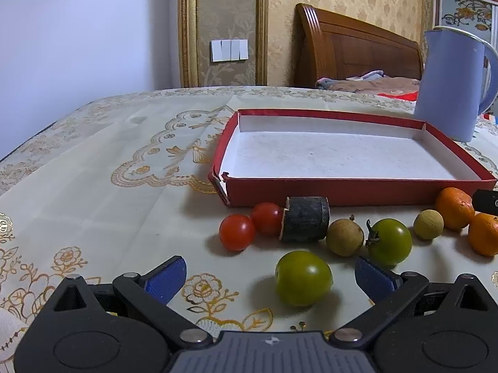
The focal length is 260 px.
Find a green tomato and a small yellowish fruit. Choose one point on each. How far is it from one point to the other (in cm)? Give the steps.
Green tomato: pixel (304, 277), depth ≈ 13.8 cm
Small yellowish fruit: pixel (429, 222), depth ≈ 19.3 cm
Offset in the image plane ≈ 11.7 cm
Depth offset = 19.3 - 13.8 = 5.5 cm
Distance = sqrt(offset in the image plane^2 + depth offset^2) = sqrt(11.7^2 + 5.5^2) = 12.9 cm
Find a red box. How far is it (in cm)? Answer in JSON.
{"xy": [273, 155], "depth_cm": 31.8}
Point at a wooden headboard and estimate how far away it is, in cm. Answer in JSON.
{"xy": [341, 47], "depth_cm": 128.0}
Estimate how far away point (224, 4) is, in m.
0.822
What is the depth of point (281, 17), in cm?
106.3
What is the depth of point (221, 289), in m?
0.157
